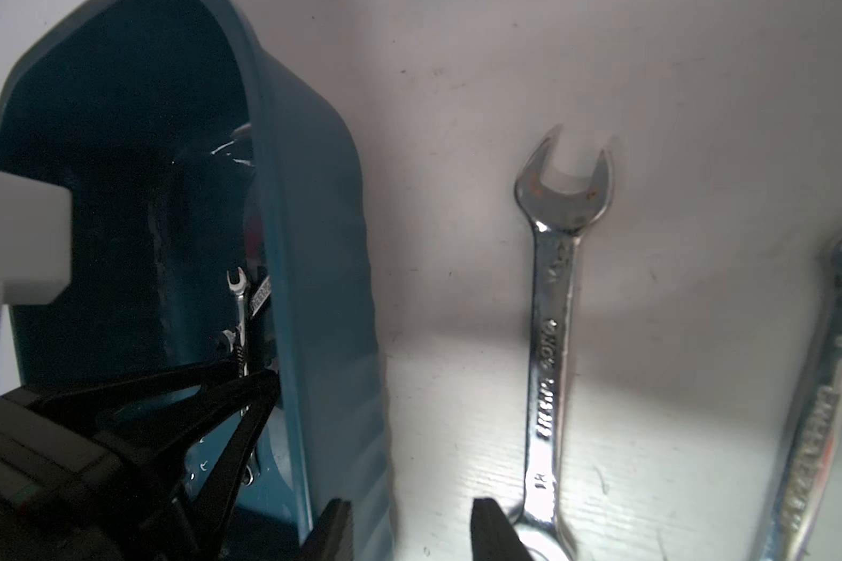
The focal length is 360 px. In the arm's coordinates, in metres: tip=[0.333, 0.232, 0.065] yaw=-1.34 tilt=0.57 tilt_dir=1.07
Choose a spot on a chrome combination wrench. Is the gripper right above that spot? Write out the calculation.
Chrome combination wrench: at (816, 438)
Going straight down, the gripper lands at: (463, 438)
Error right in the picture ≈ 0.099 m
Error up in the picture ≈ 0.019 m
Picture right, in the arm's axes = (cos(yaw), sin(yaw)) = (cos(-1.34), sin(-1.34)) = (0.229, -0.973)
Picture up, in the arm's axes = (-sin(yaw), cos(yaw)) = (0.973, 0.229)
Move = error right * picture right + error up * picture up = 0.099 * (0.229, -0.973) + 0.019 * (0.973, 0.229) = (0.041, -0.092) m
Target = tip + move = (0.333, 0.232) + (0.041, -0.092) = (0.374, 0.140) m
Length of the move = sqrt(0.041^2 + (-0.092)^2) = 0.101 m
Lined up (within 0.02 m)? 0.101 >= 0.02, so no
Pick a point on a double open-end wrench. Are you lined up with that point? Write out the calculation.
Double open-end wrench: at (550, 337)
Going straight down, the gripper lands at: (463, 438)
Error right in the picture ≈ 0.030 m
Error up in the picture ≈ 0.041 m
Picture right, in the arm's axes = (cos(yaw), sin(yaw)) = (cos(-1.34), sin(-1.34)) = (0.229, -0.973)
Picture up, in the arm's axes = (-sin(yaw), cos(yaw)) = (0.973, 0.229)
Move = error right * picture right + error up * picture up = 0.030 * (0.229, -0.973) + 0.041 * (0.973, 0.229) = (0.047, -0.020) m
Target = tip + move = (0.333, 0.232) + (0.047, -0.020) = (0.380, 0.212) m
Length of the move = sqrt(0.047^2 + (-0.020)^2) = 0.051 m
Lined up (within 0.02 m)? 0.051 >= 0.02, so no
